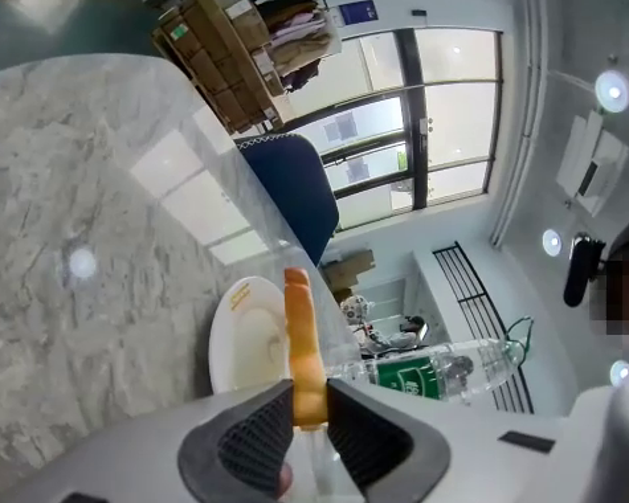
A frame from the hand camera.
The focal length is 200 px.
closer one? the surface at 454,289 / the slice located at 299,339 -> the slice located at 299,339
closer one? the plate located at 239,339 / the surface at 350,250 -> the plate located at 239,339
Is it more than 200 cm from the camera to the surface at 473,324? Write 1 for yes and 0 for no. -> 1
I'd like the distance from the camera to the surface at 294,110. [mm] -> ~2678 mm
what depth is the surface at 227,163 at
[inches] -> ~8.2 in
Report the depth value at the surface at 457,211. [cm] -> ~367.5 cm
